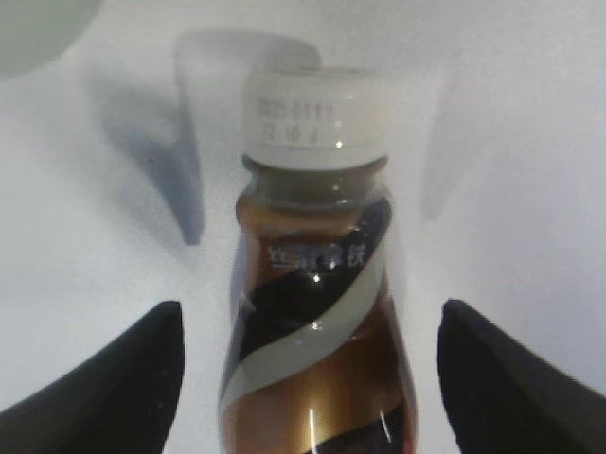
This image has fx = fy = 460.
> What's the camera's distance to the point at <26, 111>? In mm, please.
approximately 121 millimetres
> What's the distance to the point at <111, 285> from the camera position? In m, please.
approximately 0.15 metres
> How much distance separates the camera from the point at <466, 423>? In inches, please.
approximately 4 inches
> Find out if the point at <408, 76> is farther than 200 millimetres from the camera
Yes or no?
no
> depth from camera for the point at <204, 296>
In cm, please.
approximately 15 centimetres
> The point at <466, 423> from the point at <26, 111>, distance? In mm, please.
approximately 130 millimetres
